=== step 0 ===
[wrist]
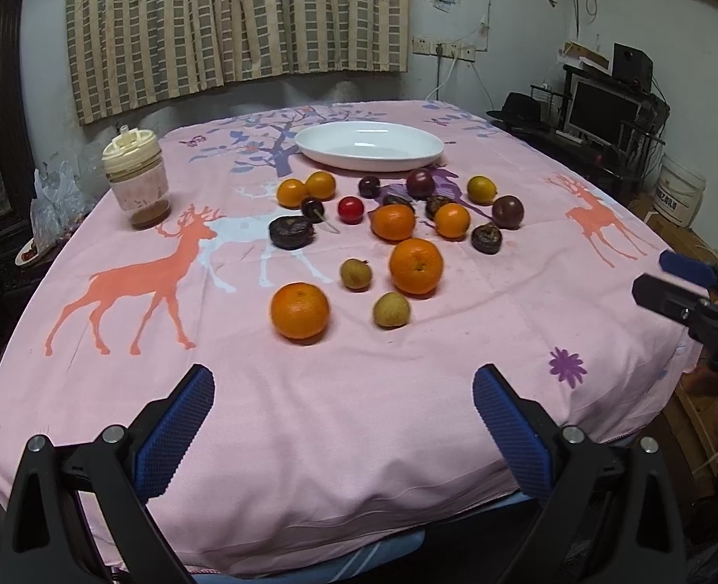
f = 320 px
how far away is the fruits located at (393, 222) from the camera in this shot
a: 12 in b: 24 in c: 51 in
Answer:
a
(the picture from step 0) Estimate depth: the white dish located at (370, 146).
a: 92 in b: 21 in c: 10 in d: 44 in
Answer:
b
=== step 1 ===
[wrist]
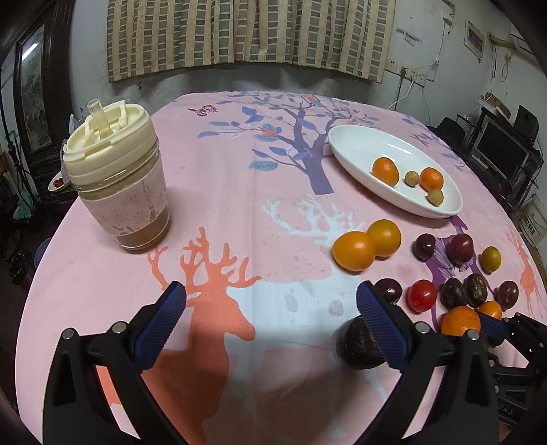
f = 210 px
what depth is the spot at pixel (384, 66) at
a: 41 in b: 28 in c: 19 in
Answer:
b
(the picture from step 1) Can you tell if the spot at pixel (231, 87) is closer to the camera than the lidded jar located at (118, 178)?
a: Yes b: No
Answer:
b
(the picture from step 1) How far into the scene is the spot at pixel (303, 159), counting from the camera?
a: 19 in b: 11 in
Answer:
b
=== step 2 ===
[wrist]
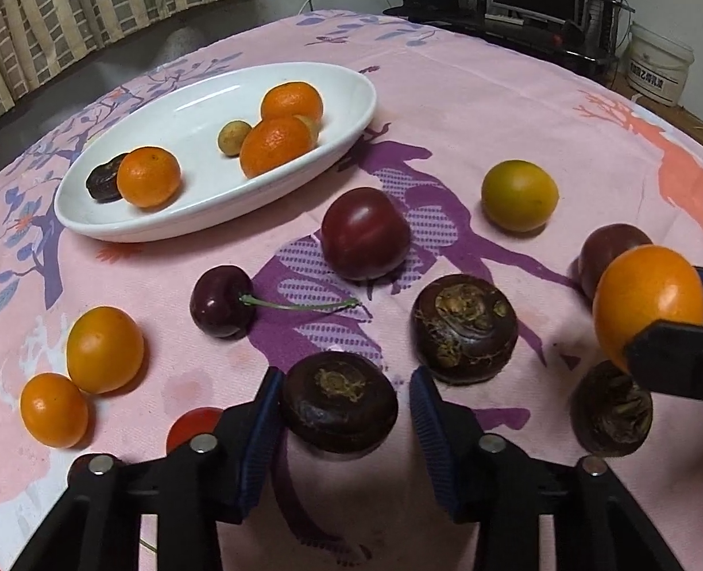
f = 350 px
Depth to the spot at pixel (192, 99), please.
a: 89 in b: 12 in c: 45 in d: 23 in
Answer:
b
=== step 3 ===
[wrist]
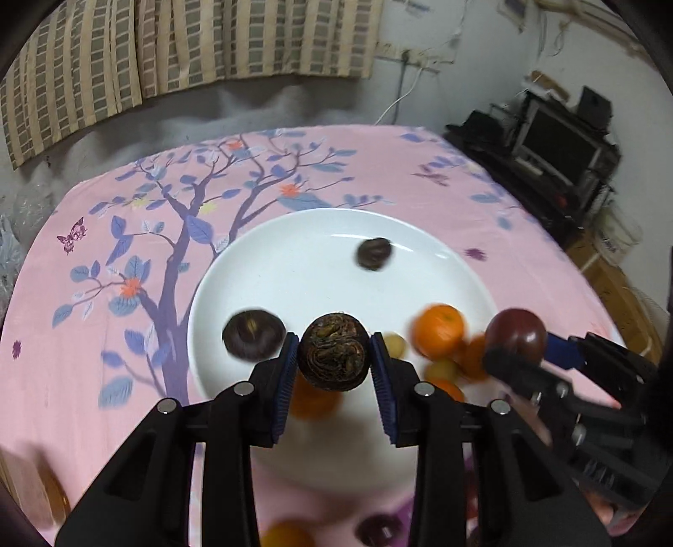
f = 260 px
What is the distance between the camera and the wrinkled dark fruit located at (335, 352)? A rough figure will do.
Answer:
4 in
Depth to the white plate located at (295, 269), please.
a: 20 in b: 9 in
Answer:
b
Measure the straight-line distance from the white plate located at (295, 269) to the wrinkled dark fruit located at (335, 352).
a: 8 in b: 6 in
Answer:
b
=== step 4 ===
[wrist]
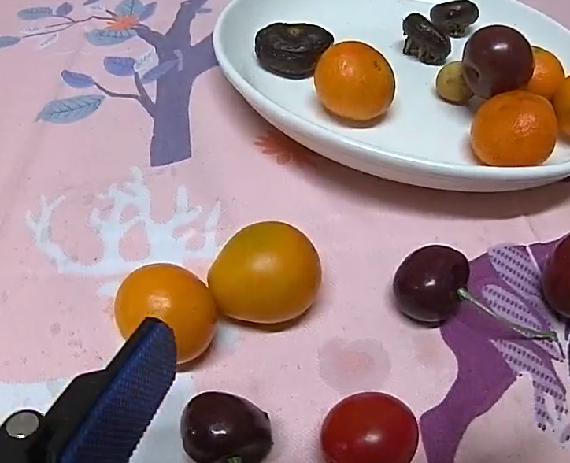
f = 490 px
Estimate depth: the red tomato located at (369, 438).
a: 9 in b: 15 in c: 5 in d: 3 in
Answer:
c
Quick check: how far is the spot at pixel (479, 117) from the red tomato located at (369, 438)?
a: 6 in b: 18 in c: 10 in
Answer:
a
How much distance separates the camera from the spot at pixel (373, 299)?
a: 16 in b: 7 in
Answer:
b
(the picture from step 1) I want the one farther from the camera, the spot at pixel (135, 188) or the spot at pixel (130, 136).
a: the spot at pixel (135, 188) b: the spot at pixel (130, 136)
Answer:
a
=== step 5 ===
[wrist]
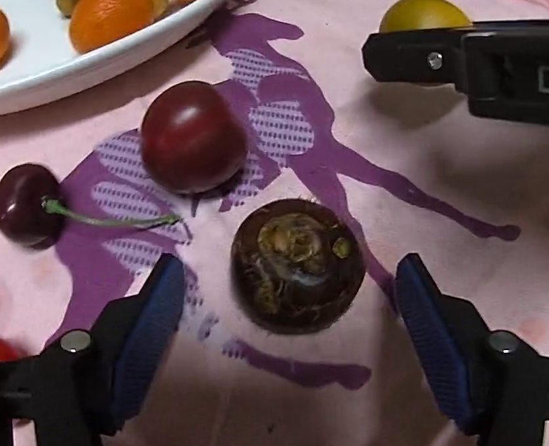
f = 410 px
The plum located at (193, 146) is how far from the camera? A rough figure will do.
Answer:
5 in
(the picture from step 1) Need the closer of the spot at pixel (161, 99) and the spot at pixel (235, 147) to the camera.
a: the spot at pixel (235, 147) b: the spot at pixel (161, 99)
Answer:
a
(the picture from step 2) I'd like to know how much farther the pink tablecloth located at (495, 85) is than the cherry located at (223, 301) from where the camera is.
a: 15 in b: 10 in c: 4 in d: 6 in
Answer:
d
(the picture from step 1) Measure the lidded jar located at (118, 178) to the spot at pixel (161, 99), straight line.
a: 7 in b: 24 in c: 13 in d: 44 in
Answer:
d
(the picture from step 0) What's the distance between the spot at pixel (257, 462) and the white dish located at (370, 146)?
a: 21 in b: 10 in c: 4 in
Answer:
a
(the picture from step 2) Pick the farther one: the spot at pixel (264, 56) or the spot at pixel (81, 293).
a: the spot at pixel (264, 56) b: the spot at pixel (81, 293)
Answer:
a
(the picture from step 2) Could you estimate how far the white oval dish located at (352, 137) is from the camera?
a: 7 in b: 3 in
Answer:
a
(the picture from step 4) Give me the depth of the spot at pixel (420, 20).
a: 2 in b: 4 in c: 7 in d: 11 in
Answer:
d
